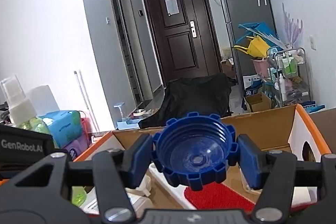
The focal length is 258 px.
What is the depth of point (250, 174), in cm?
10.4
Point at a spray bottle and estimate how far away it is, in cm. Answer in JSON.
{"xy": [18, 106], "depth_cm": 17.3}
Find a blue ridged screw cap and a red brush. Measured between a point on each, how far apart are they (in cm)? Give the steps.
Blue ridged screw cap: at (194, 154), depth ~ 14.2 cm
Red brush: at (218, 197), depth ~ 26.0 cm
Offset in the image plane ~ 9.1 cm
Depth offset = 26.0 - 14.2 = 11.8 cm
Straight-line distance = sqrt(offset in the image plane**2 + depth offset**2) = sqrt(9.1**2 + 11.8**2) = 14.9 cm
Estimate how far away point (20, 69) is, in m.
2.73
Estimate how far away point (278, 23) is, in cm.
260.7
